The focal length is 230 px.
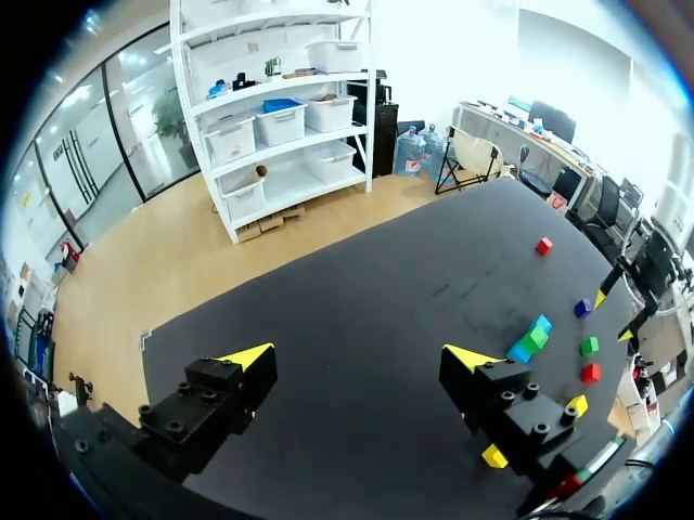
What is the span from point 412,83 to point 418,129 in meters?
0.508

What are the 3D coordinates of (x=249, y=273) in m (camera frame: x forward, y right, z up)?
(1.269, -0.646, -0.053)

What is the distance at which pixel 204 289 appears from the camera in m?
1.177

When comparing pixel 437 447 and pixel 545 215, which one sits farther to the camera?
pixel 545 215

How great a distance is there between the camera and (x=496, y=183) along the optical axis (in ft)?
2.036

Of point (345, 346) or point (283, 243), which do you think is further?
point (283, 243)

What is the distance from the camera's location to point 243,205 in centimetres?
132.1

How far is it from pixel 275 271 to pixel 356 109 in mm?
1543

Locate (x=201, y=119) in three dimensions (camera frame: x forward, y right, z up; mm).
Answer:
(1064, -1085, 1009)

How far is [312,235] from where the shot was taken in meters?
1.475

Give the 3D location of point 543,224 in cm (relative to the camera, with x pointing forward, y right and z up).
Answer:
(50.0, 55.1, 11.8)

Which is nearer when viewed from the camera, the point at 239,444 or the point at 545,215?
the point at 239,444

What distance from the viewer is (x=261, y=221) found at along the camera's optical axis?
1493mm

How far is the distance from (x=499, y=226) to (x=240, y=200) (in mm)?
1397

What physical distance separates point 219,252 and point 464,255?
1496mm

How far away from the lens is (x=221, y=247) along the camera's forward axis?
1.398m

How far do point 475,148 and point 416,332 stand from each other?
151.6cm

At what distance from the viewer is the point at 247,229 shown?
1.458 m

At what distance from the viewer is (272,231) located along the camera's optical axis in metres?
1.500

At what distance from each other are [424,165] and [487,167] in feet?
2.628

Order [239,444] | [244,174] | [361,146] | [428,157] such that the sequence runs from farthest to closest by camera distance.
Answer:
[428,157] > [361,146] > [244,174] > [239,444]

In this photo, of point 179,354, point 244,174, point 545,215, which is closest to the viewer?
point 179,354

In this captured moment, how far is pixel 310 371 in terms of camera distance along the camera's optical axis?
279 millimetres
